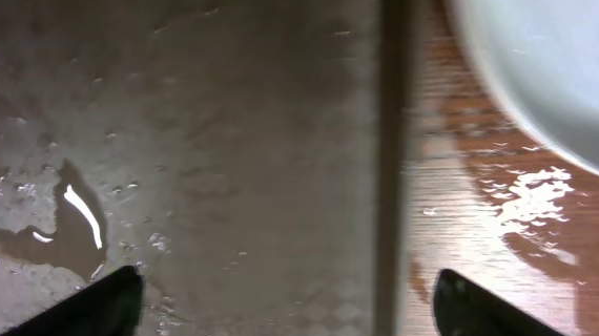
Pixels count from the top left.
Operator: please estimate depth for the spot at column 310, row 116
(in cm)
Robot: 14.2
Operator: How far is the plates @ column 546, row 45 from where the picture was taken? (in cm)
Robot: 11.5
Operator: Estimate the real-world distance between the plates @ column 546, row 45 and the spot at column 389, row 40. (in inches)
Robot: 2.0
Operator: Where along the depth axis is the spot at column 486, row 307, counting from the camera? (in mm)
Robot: 74
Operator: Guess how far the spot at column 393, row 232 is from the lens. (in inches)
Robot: 6.3
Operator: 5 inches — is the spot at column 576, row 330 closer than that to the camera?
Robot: nope
